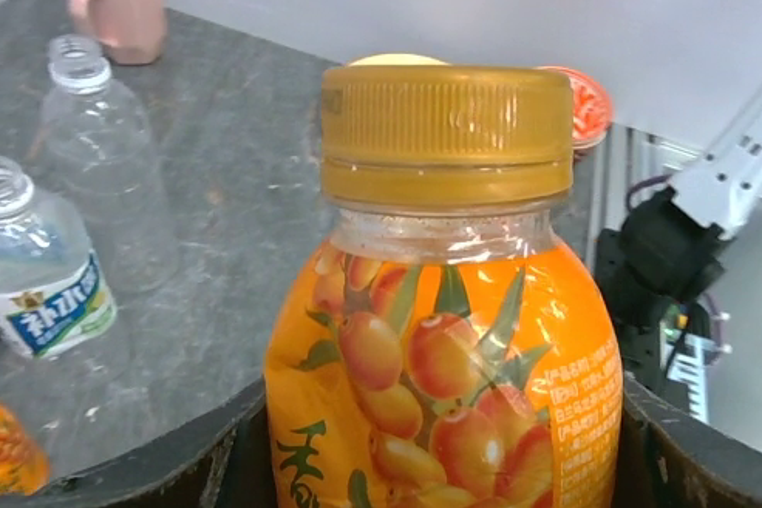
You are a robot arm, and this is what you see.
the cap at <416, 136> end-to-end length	0.036 m
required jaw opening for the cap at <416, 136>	0.018 m
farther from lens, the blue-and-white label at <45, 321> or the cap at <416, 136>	the blue-and-white label
